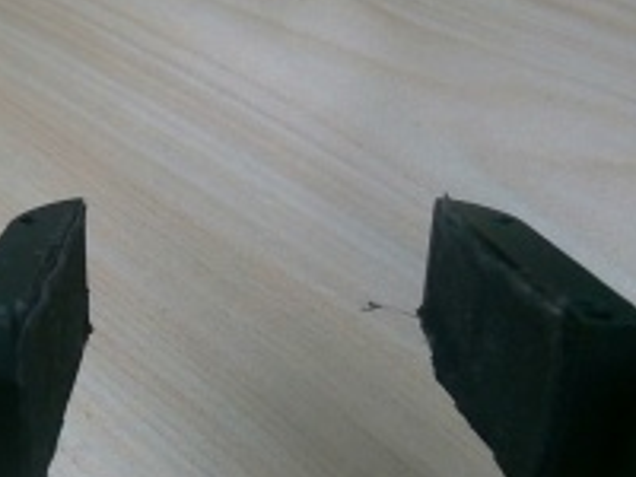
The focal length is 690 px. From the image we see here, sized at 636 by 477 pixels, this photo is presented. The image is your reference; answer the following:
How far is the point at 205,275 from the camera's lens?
0.575 feet

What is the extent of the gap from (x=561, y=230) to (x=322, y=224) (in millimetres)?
55

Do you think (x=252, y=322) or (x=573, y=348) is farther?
(x=252, y=322)

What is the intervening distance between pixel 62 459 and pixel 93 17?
134 mm

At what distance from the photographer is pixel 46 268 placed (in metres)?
0.081

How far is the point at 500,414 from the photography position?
0.283 feet

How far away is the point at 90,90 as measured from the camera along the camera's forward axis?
199mm

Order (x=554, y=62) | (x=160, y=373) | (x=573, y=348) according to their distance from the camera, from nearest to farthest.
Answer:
1. (x=573, y=348)
2. (x=160, y=373)
3. (x=554, y=62)

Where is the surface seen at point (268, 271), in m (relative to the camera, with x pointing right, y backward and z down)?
(-0.013, -0.174, 0.008)

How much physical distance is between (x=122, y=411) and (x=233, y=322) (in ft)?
0.112

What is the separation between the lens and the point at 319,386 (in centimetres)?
16.3

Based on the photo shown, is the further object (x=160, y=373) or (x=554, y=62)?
(x=554, y=62)

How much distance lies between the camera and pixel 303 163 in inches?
7.31

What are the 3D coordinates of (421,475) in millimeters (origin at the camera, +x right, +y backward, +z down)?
(21, -155, 50)

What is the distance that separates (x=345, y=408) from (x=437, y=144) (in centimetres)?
7.1

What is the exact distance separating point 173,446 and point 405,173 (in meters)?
0.089

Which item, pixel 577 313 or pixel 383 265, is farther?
pixel 383 265

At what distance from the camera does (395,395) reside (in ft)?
0.531

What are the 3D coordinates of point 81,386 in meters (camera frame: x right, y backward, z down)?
(-0.059, -0.166, 0.037)

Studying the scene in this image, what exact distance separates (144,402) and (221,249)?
0.139ft

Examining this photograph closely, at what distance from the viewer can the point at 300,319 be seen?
0.169 m

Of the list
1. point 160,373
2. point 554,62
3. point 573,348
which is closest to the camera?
point 573,348

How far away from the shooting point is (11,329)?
0.069 m
